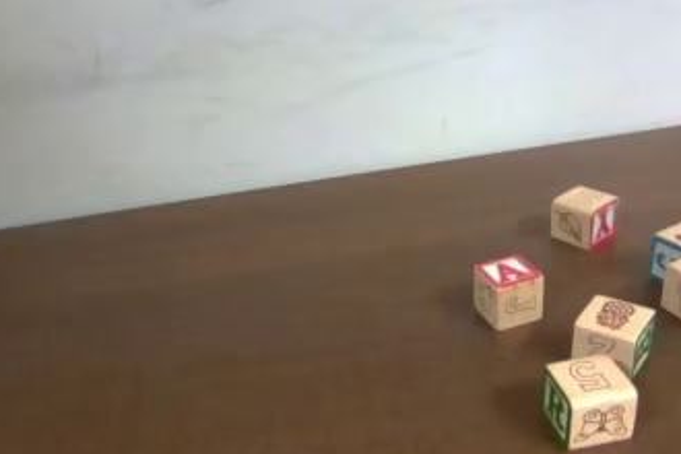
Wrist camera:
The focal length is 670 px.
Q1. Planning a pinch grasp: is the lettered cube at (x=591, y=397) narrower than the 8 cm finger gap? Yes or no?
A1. yes

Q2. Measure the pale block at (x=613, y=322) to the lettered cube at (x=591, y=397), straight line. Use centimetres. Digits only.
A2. 5.9

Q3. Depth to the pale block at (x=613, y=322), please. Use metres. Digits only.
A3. 0.338

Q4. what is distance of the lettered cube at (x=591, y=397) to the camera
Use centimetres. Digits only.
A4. 29.8

